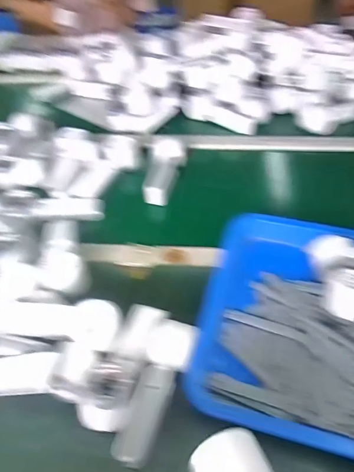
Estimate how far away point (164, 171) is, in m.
0.718
